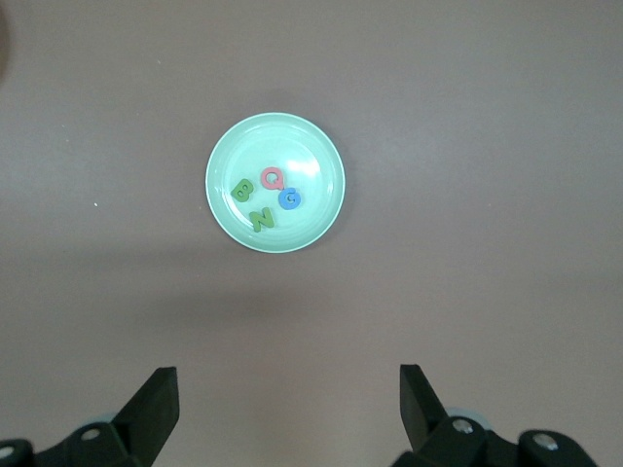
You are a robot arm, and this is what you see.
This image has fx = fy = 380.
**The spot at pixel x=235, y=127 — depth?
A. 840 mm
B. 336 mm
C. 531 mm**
C. 531 mm

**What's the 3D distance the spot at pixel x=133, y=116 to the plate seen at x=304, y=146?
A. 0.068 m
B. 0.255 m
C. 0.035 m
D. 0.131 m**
B. 0.255 m

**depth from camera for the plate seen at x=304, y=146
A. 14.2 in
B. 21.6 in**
B. 21.6 in

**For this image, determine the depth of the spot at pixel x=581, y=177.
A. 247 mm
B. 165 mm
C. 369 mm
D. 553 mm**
D. 553 mm

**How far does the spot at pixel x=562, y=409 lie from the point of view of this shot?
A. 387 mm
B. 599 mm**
B. 599 mm

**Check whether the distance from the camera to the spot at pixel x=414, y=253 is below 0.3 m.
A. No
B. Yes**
A. No

